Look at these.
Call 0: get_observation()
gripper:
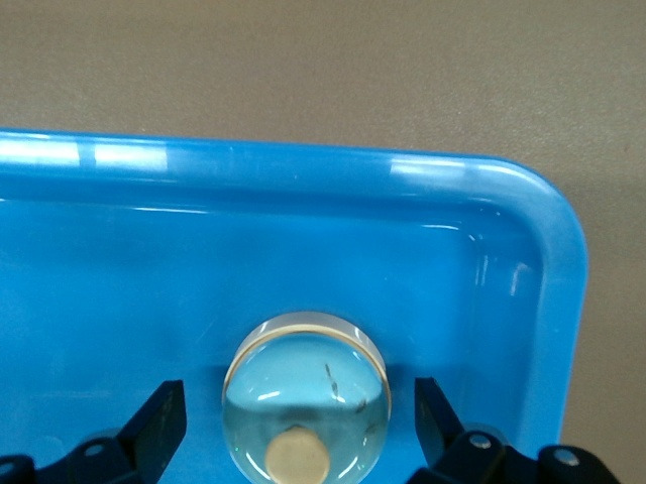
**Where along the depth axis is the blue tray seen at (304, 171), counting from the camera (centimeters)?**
11.5 centimeters.

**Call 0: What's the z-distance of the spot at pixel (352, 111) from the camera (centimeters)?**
14.4 centimeters.

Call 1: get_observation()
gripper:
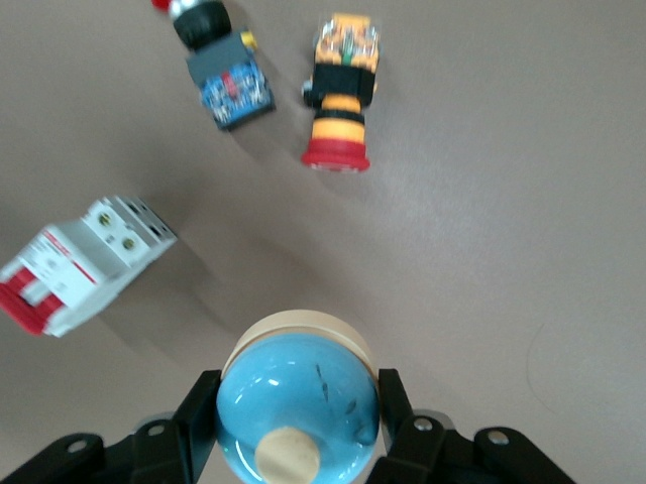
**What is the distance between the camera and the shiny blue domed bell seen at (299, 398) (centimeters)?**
12.2 centimeters.

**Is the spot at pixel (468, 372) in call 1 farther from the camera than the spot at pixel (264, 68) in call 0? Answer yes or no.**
Yes.

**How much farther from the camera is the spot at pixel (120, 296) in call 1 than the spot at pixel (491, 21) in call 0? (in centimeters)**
11.4 centimeters.

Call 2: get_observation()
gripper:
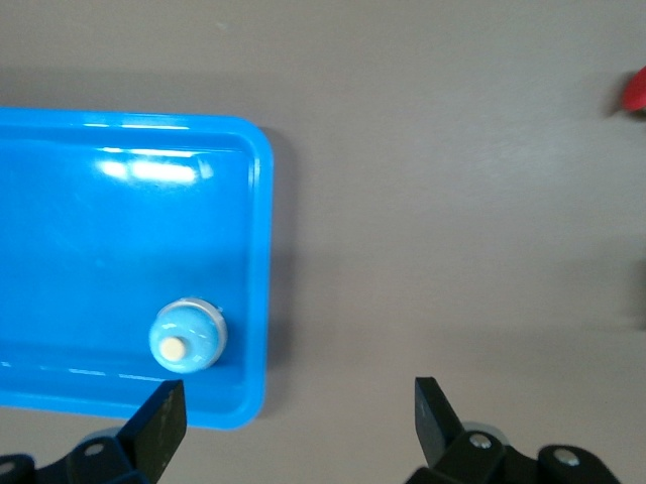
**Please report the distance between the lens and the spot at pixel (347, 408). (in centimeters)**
35.3 centimeters.

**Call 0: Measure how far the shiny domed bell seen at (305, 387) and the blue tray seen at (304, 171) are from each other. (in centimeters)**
6.7 centimeters.

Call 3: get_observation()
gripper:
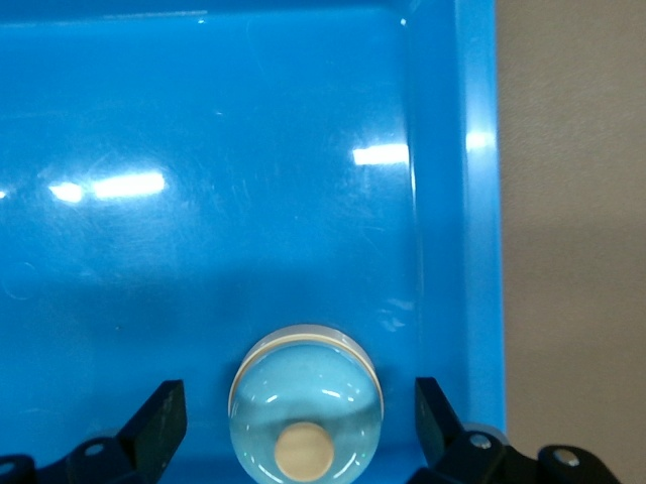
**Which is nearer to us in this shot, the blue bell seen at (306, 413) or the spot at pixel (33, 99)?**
The blue bell seen at (306, 413).

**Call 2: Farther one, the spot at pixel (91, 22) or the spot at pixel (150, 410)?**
The spot at pixel (91, 22).

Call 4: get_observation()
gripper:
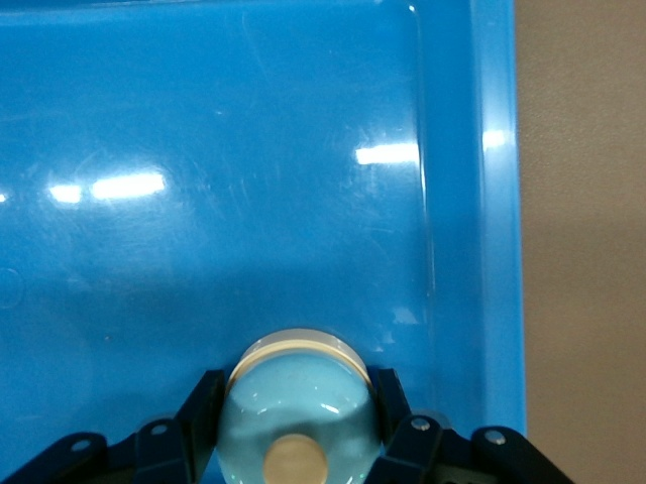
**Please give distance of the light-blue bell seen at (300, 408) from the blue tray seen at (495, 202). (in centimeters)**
9.3 centimeters.

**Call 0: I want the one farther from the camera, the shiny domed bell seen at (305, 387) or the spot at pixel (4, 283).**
The spot at pixel (4, 283).

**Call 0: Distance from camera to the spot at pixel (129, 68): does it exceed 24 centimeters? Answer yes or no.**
No.

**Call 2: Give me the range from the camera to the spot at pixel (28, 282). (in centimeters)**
36.4 centimeters.

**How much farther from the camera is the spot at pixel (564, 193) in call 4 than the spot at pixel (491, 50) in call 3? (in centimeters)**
2.3 centimeters.

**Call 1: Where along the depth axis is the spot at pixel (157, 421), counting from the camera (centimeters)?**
11.4 centimeters.

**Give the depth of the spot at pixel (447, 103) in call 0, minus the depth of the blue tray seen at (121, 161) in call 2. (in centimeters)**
-20.0 centimeters.

